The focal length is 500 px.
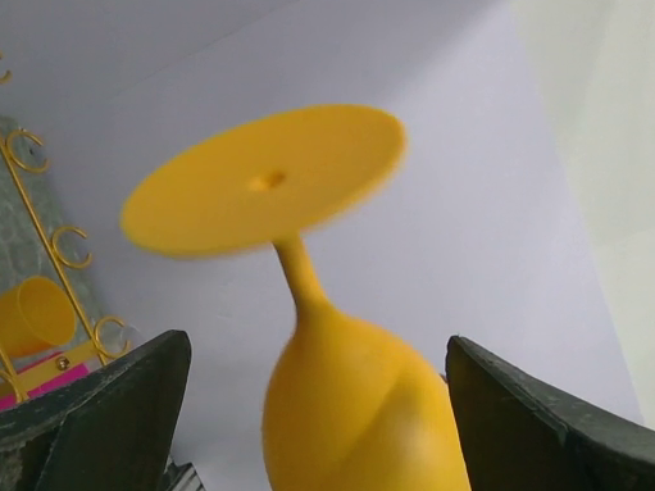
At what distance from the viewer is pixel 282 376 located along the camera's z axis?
6.92 inches

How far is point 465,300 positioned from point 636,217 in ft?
1.089

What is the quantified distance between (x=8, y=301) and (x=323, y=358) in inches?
20.20

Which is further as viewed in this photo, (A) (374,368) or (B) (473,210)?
(B) (473,210)

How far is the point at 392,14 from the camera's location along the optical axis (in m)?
0.864

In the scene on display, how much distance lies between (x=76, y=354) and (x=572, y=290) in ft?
2.681

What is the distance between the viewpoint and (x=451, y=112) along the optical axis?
0.873 m

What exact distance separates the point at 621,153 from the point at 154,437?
963 mm

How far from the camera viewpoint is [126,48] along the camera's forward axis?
0.821 m

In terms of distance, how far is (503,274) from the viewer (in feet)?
2.936

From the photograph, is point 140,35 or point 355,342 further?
point 140,35

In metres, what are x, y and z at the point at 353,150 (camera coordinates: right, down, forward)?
(0.007, -0.025, 0.137)

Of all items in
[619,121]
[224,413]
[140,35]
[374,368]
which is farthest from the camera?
[224,413]

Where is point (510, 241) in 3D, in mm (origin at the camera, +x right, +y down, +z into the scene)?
(322, -6, 887)

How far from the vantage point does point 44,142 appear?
38.35 inches

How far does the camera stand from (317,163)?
0.137m

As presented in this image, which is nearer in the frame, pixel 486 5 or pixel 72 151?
pixel 486 5

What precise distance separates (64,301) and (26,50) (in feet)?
1.274

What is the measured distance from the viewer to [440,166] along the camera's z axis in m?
0.884

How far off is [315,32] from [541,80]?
1.306ft

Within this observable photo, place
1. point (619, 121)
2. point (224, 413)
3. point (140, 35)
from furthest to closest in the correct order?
point (224, 413), point (619, 121), point (140, 35)

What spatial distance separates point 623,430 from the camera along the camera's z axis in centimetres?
7.8

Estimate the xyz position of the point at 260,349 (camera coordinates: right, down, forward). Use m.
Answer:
(-0.127, 0.197, 0.943)
